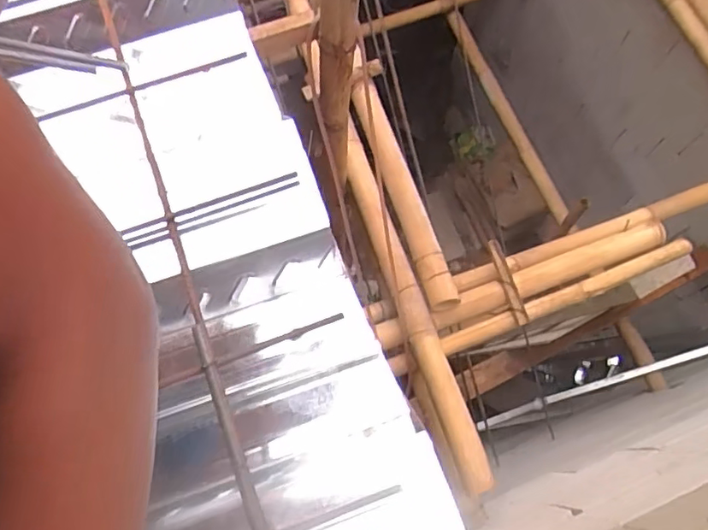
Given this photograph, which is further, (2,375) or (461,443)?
(461,443)

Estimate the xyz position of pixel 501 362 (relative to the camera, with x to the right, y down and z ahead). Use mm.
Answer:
(715, 470, 2751)

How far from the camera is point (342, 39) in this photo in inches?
43.73

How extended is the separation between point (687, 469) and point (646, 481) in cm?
8.8

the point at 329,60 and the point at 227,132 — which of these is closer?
the point at 227,132

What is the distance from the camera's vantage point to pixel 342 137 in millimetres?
1435

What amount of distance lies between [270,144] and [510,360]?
2342 mm

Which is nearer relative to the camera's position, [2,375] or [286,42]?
[2,375]

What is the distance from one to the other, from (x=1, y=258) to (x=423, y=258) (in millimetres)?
1386

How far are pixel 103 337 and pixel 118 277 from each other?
0.028 m

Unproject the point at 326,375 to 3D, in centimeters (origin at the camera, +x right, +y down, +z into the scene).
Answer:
(-2.6, 10.5, 54.0)

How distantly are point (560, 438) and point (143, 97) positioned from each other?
245.1 cm

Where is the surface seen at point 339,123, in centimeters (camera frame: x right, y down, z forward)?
(-3.4, -34.2, 137.3)

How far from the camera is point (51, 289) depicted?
223 mm

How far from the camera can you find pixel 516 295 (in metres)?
1.577

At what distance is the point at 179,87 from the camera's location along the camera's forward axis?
633 millimetres

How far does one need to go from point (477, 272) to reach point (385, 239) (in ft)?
0.931

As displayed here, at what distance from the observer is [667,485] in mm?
1053

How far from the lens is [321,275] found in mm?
577

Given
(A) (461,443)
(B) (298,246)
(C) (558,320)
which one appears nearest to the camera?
(B) (298,246)

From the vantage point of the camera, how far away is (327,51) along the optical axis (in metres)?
1.160

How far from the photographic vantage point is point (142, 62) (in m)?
0.747

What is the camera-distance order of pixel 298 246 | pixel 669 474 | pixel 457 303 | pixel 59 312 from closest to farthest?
pixel 59 312
pixel 298 246
pixel 669 474
pixel 457 303
